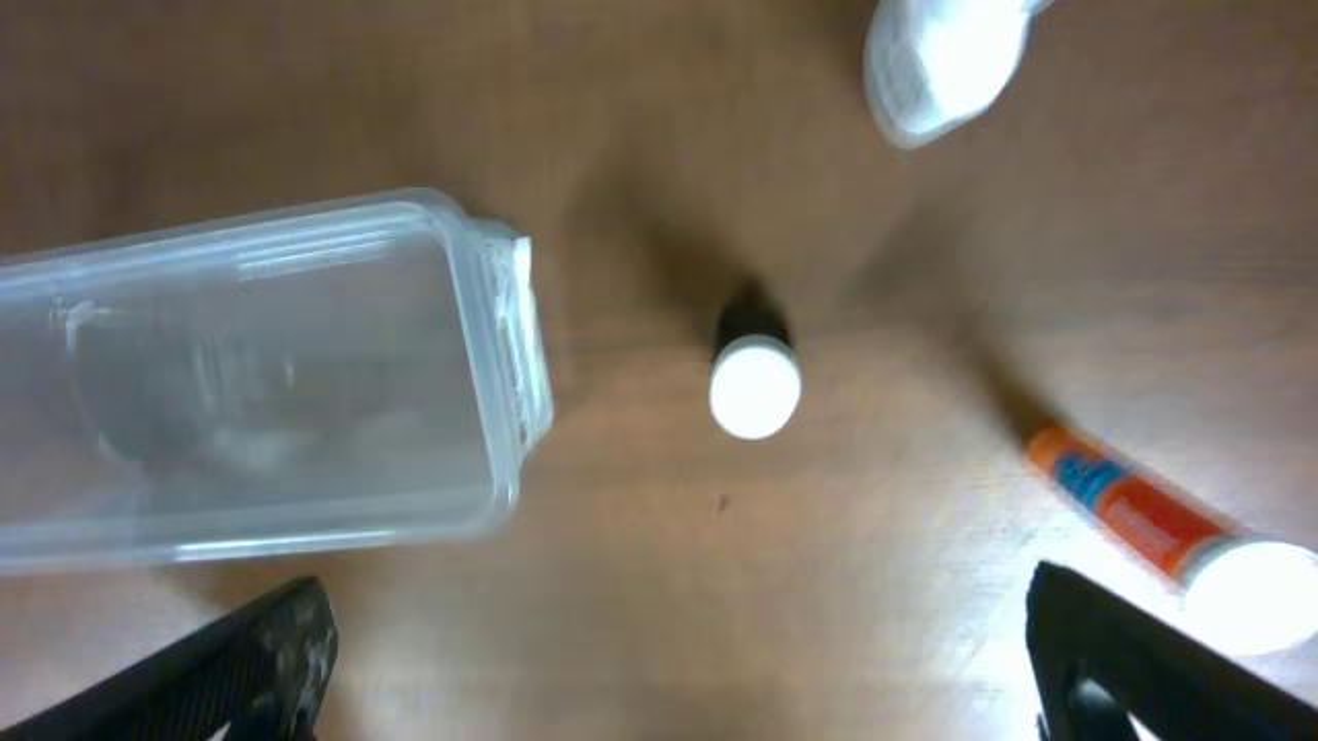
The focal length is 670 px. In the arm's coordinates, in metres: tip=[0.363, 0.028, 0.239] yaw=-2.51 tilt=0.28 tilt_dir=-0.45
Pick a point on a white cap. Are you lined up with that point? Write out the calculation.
White cap: pixel (756, 373)
Going straight down, the gripper lands at: (708, 397)
Error right in the image ~ 0.016 m
Error up in the image ~ 0.010 m
Image right, in the arm's axes = (cos(yaw), sin(yaw)) = (cos(-2.51), sin(-2.51)) = (-0.807, -0.590)
Image up, in the arm's axes = (-sin(yaw), cos(yaw)) = (0.590, -0.807)
Move = error right * image right + error up * image up = 0.016 * (-0.807, -0.590) + 0.010 * (0.590, -0.807) = (-0.007, -0.018) m
Target = tip + move = (0.363, 0.028) + (-0.007, -0.018) = (0.356, 0.010) m
Length of the move = sqrt((-0.007)**2 + (-0.018)**2) = 0.019 m
Lined up (within 0.02 m)? 0.019 < 0.02, so yes
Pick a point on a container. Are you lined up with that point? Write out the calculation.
Container: pixel (276, 398)
Going straight down, the gripper lands at: (708, 397)
Error right in the image ~ -0.253 m
Error up in the image ~ -0.036 m
Image right, in the arm's axes = (cos(yaw), sin(yaw)) = (cos(-2.51), sin(-2.51)) = (-0.807, -0.590)
Image up, in the arm's axes = (-sin(yaw), cos(yaw)) = (0.590, -0.807)
Move = error right * image right + error up * image up = -0.253 * (-0.807, -0.590) + (-0.036) * (0.590, -0.807) = (0.183, 0.178) m
Target = tip + move = (0.363, 0.028) + (0.183, 0.178) = (0.546, 0.206) m
Length of the move = sqrt(0.183**2 + 0.178**2) = 0.255 m
Lined up (within 0.02 m)? 0.255 >= 0.02, so no
